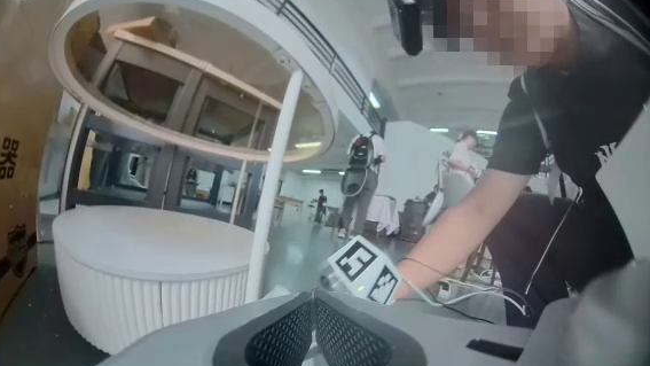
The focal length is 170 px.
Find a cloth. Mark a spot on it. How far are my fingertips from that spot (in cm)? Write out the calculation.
Where the fingertips would meet: pixel (318, 286), depth ≈ 11.0 cm
Cloth: pixel (382, 211), depth ≈ 228.2 cm
Ahead = object depth − fingertip depth = 228.2 − 11.0 = 217.2 cm
Right of the fingertips ≈ 104.2 cm
Down from the fingertips ≈ 2.1 cm
Total distance = √(ahead² + right² + down²) = √(217.2² + 104.2² + 2.1²) = 240.9 cm
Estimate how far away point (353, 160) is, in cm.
229.0
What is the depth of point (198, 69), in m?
0.526
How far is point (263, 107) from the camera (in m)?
0.772
